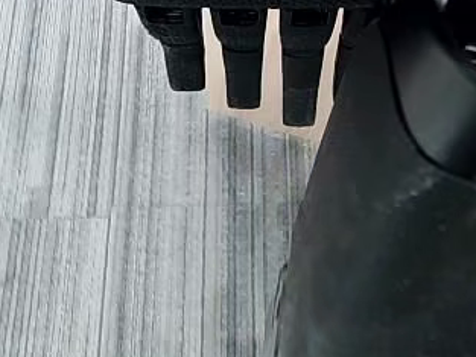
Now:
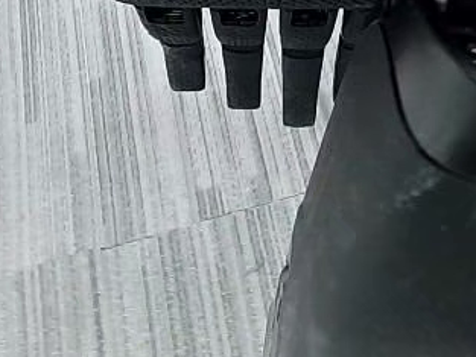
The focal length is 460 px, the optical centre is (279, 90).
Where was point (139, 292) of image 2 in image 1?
out of view
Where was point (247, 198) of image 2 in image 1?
[19, 206]
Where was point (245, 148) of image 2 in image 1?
[37, 153]
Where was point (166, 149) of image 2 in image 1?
out of view
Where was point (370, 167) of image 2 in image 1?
on the gripper
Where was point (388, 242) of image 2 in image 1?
on the gripper
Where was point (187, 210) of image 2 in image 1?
out of view
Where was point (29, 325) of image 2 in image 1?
out of view
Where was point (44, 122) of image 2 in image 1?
out of view
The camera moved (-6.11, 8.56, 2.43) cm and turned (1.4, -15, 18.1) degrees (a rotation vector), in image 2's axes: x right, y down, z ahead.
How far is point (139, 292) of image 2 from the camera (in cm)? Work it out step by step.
Match in image 1: out of view, so can't triangulate
Estimated depth: about 58.1 cm
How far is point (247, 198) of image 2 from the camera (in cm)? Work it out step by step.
Match in image 1: (19, 206)
Lens distortion: small
With the camera's turn undone = (19, 206) rotated by (-1.4, 15, -18.1) degrees = (202, 258)
Shift in y = 258 - 198 = 60 px
Pixels from centre = 258 - 90 = 168 px
Depth = (focal length * move down - pixels from centre * move ahead) / shift = (460 * 8.56 - 168 * 2.43) / 60 = (3937.6 - 408.24) / 60 = 3529.36 / 60 = 58.8 cm
